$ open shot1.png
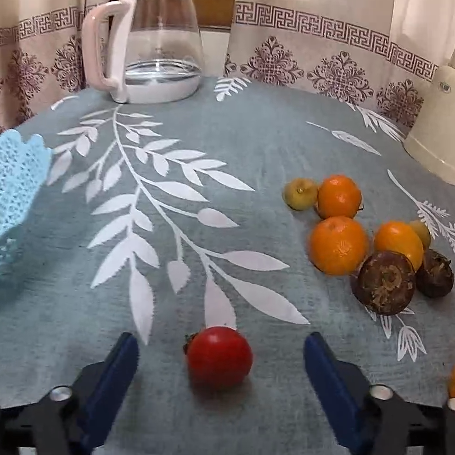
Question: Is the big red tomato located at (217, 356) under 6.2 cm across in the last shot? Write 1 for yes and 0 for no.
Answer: 1

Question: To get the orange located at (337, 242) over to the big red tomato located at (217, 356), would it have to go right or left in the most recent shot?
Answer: left

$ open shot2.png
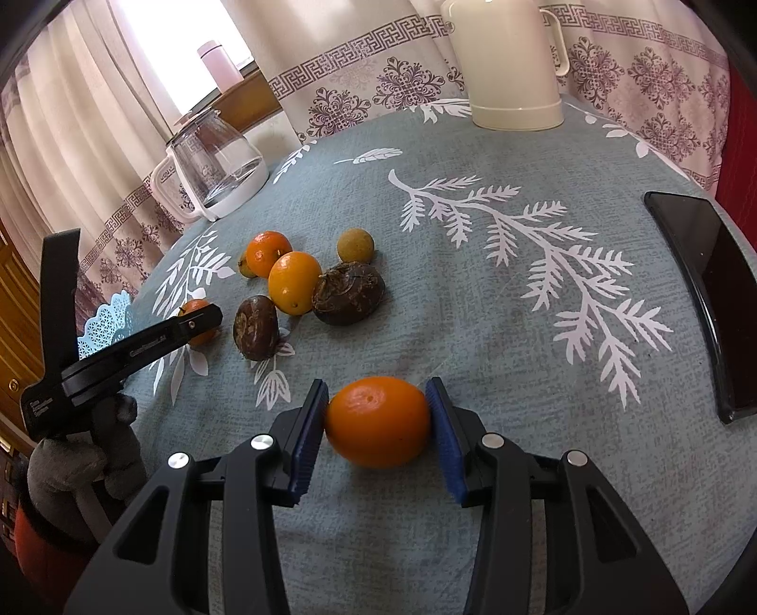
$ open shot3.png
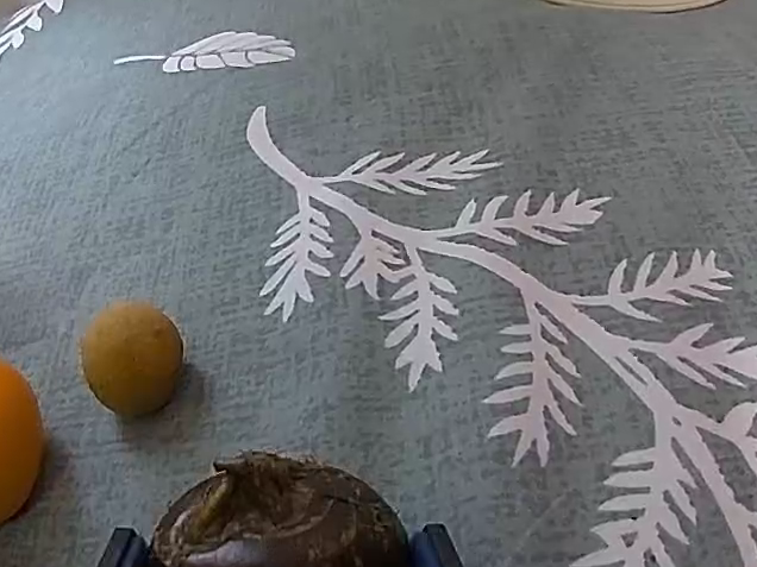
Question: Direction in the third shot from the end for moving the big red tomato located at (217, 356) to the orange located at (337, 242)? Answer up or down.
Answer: up

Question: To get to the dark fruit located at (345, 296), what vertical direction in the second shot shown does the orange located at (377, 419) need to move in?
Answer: up

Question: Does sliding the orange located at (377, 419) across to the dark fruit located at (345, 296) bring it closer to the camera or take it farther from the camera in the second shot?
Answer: farther

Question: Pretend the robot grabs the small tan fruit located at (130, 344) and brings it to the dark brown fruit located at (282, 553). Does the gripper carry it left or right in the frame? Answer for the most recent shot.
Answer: right

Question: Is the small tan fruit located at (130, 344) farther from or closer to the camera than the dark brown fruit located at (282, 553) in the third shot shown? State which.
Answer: farther

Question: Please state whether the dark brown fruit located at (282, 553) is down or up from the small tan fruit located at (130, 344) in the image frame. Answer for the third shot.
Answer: down

